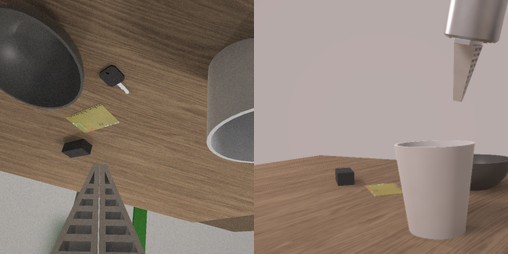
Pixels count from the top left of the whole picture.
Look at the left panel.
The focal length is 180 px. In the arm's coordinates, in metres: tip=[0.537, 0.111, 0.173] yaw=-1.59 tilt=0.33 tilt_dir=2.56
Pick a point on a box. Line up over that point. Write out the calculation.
Box: pixel (77, 148)
Where the gripper would land: (123, 53)
Offset right in the picture ≈ -0.069 m
Offset up in the picture ≈ -0.215 m
Picture right, in the arm's axes = (cos(yaw), sin(yaw)) = (cos(-1.59), sin(-1.59)) = (-0.019, -1.000)
Picture up, in the arm's axes = (-sin(yaw), cos(yaw)) = (1.000, -0.019)
Move = offset right × picture right + offset up × picture up = -0.069 × (-0.019, -1.000) + (-0.215) × (1.000, -0.019) = (-0.214, 0.073) m
New position = tip + move = (0.537, 0.111) + (-0.214, 0.073) = (0.323, 0.184) m
Distance to move = √((-0.214)² + 0.073²) = 0.226 m
Lined up already (within 0.02 m)? 0.226 ≥ 0.02, so no
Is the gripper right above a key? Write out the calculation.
Key: pixel (113, 77)
Where the gripper would land: (123, 53)
Offset right in the picture ≈ -0.009 m
Offset up in the picture ≈ -0.034 m
Picture right, in the arm's axes = (cos(yaw), sin(yaw)) = (cos(-1.59), sin(-1.59)) = (-0.019, -1.000)
Picture up, in the arm's axes = (-sin(yaw), cos(yaw)) = (1.000, -0.019)
Move = offset right × picture right + offset up × picture up = -0.009 × (-0.019, -1.000) + (-0.034) × (1.000, -0.019) = (-0.034, 0.010) m
New position = tip + move = (0.537, 0.111) + (-0.034, 0.010) = (0.503, 0.121) m
Distance to move = √((-0.034)² + 0.010²) = 0.035 m
Lined up (within 0.02 m)? 0.035 ≥ 0.02, so no
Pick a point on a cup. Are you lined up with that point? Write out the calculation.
Cup: pixel (239, 95)
Where the gripper would land: (123, 53)
Offset right in the picture ≈ 0.091 m
Offset up in the picture ≈ 0.027 m, after correcting for the viewing angle (in raw pixels, the point is below the landing spot)
Picture right, in the arm's axes = (cos(yaw), sin(yaw)) = (cos(-1.59), sin(-1.59)) = (-0.019, -1.000)
Picture up, in the arm's axes = (-sin(yaw), cos(yaw)) = (1.000, -0.019)
Move = offset right × picture right + offset up × picture up = 0.091 × (-0.019, -1.000) + 0.027 × (1.000, -0.019) = (0.025, -0.092) m
New position = tip + move = (0.537, 0.111) + (0.025, -0.092) = (0.562, 0.019) m
Distance to move = √(0.025² + (-0.092)²) = 0.095 m
Lined up (within 0.02 m)? 0.095 ≥ 0.02, so no
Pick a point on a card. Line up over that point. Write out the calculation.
Card: pixel (93, 118)
Where the gripper would land: (123, 53)
Offset right in the picture ≈ -0.038 m
Offset up in the picture ≈ -0.134 m
Picture right, in the arm's axes = (cos(yaw), sin(yaw)) = (cos(-1.59), sin(-1.59)) = (-0.019, -1.000)
Picture up, in the arm's axes = (-sin(yaw), cos(yaw)) = (1.000, -0.019)
Move = offset right × picture right + offset up × picture up = -0.038 × (-0.019, -1.000) + (-0.134) × (1.000, -0.019) = (-0.133, 0.041) m
New position = tip + move = (0.537, 0.111) + (-0.133, 0.041) = (0.404, 0.152) m
Distance to move = √((-0.133)² + 0.041²) = 0.139 m
Lined up already (within 0.02 m)? 0.139 ≥ 0.02, so no
